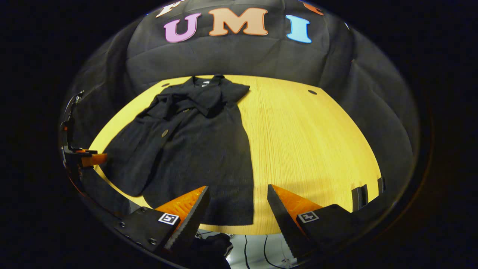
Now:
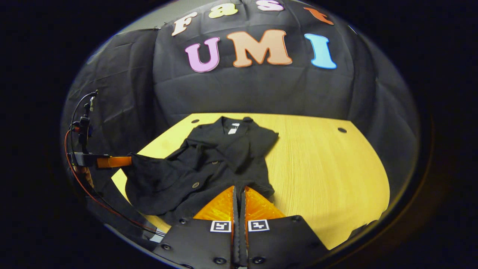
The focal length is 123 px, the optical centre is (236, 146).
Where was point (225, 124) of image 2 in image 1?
[196, 82]
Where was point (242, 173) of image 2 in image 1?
[214, 116]
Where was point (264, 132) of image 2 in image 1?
[235, 85]
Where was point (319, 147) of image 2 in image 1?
[291, 100]
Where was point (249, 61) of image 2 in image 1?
[225, 31]
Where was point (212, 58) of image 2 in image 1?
[189, 29]
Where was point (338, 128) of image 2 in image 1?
[308, 90]
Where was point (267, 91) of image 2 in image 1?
[239, 56]
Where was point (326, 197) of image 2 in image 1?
[305, 138]
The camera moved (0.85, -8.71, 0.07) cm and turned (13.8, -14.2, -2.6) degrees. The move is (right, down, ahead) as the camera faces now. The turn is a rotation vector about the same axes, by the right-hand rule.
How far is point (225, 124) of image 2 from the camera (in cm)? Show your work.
Same point in image 1: (196, 82)
Lens distortion: too large to triangulate
Depth ~ 56.8 cm
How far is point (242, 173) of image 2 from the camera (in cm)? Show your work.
Same point in image 1: (214, 116)
Lens distortion: too large to triangulate
Depth ~ 29.1 cm
